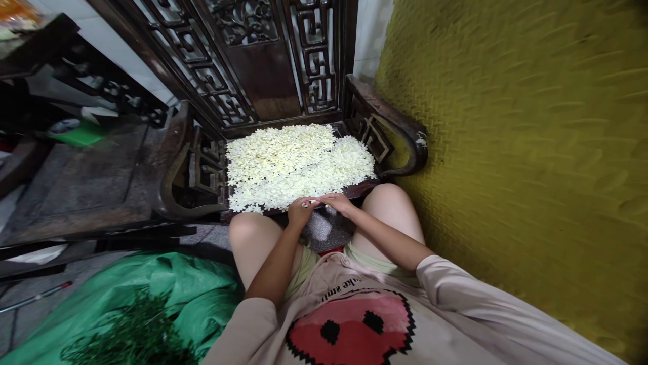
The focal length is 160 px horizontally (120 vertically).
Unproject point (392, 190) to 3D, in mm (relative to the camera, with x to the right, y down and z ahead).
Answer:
(201, 27, 438)

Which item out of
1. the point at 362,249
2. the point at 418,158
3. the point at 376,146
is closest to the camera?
the point at 418,158

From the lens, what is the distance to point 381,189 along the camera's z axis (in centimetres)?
45.5

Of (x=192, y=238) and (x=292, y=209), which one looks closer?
(x=292, y=209)

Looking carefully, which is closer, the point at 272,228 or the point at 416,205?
the point at 272,228

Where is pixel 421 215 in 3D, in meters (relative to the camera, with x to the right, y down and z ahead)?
(0.304, 0.127, 0.475)

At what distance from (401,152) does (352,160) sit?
0.525 ft

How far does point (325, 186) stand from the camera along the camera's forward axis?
56.5 centimetres

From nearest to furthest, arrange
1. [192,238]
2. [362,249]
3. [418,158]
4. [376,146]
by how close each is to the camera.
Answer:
[418,158] < [362,249] < [376,146] < [192,238]

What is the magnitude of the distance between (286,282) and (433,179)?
449mm

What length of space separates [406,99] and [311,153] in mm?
362

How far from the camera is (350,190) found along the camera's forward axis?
0.580 metres

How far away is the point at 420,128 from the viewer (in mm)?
372

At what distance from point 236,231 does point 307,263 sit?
0.202 metres

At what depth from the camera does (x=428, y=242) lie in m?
0.469

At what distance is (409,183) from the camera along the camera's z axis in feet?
1.608

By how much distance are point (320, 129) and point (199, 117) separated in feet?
1.478

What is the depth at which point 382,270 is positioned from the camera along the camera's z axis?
355 mm

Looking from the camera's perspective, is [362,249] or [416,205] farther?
[416,205]

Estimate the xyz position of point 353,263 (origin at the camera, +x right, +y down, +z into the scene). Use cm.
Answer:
(8.1, 25.5, 38.3)

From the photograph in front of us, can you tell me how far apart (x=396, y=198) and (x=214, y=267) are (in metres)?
0.617

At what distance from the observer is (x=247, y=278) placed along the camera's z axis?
0.364 meters

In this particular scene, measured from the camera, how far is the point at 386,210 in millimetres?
408
